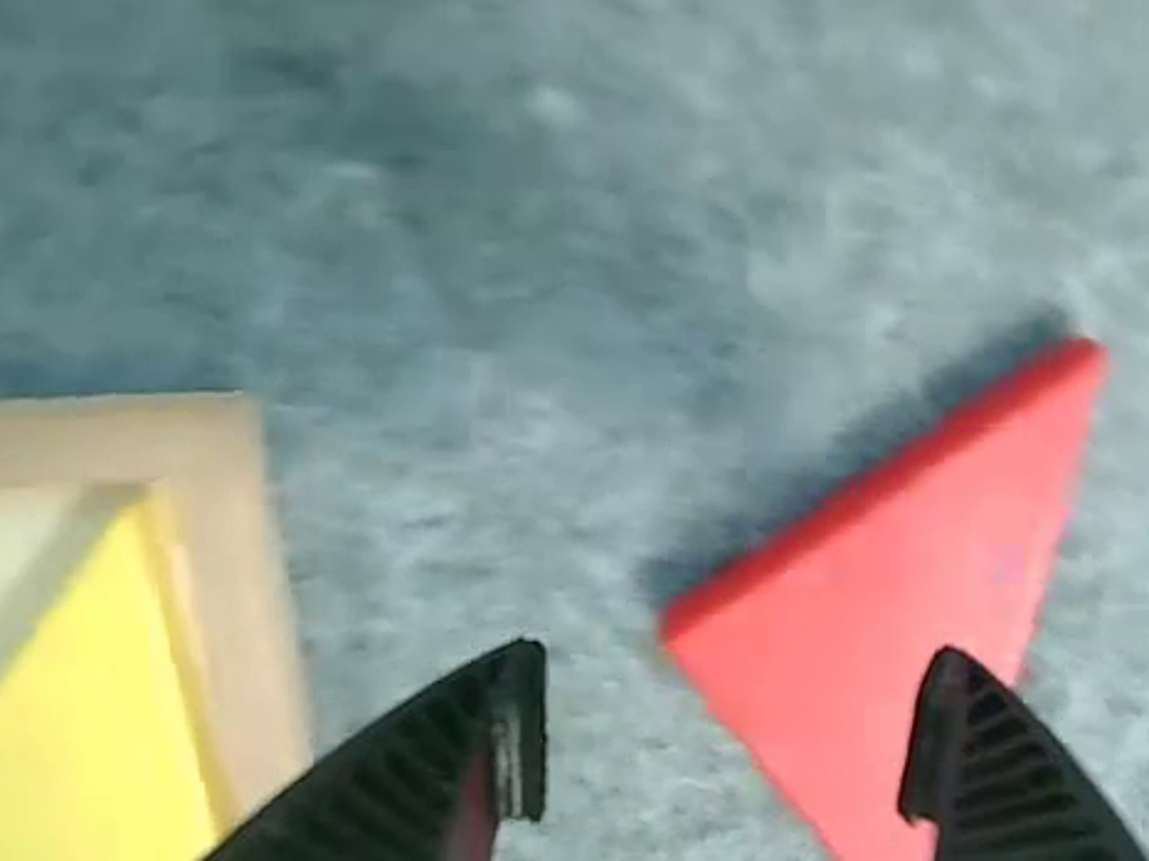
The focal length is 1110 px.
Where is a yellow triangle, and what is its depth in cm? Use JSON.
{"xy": [65, 810], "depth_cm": 15.9}
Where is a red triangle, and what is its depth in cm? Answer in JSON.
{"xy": [805, 645], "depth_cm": 15.3}
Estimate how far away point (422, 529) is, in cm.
15.5
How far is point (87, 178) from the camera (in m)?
0.14
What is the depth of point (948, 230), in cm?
14.0
